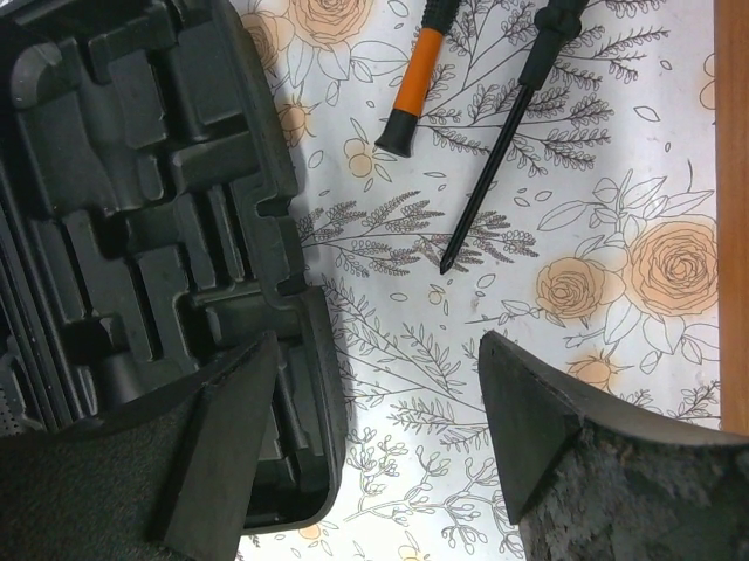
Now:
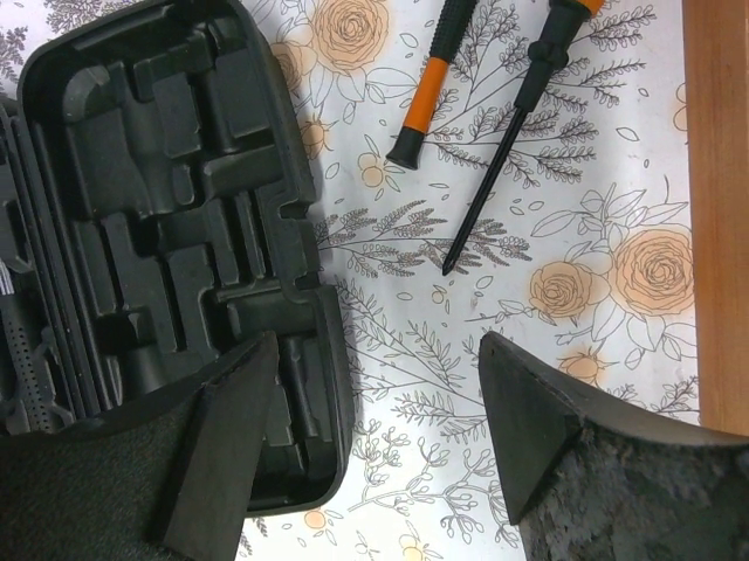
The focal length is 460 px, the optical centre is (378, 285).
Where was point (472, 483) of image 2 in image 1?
[474, 493]
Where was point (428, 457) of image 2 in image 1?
[428, 466]
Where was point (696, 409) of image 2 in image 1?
[717, 416]
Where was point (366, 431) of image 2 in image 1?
[361, 440]
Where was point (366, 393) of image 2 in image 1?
[360, 400]
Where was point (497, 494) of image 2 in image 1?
[501, 504]
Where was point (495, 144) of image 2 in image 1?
[497, 127]
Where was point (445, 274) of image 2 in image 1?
[443, 272]
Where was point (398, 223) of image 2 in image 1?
[390, 217]
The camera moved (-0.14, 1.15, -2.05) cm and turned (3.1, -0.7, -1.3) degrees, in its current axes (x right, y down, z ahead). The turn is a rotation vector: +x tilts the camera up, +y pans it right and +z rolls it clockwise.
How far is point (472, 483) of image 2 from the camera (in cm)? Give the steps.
In image 1: (474, 493)
Lens distortion: small
Corrected for the turn = (474, 493) rotated by (-3.1, 0.7, 1.3) degrees = (477, 527)
Disparity in y = 527 - 483 = 44 px
Pixels from centre = 527 - 285 = 242 px
Depth = (focal length * move down - pixels from centre * move ahead) / disparity = (460 * 1.15 - 242 * (-2.05)) / 44 = (529 - (-496.1)) / 44 = 1025.1 / 44 = 23.3 cm
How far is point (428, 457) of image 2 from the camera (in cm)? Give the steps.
In image 1: (428, 466)
Lens distortion: small
Corrected for the turn = (428, 466) rotated by (-3.1, 0.7, 1.3) degrees = (430, 497)
Disparity in y = 497 - 457 = 40 px
Pixels from centre = 497 - 285 = 212 px
Depth = (focal length * move down - pixels from centre * move ahead) / disparity = (460 * 1.15 - 212 * (-2.05)) / 40 = (529 - (-434.6)) / 40 = 963.6 / 40 = 24.1 cm
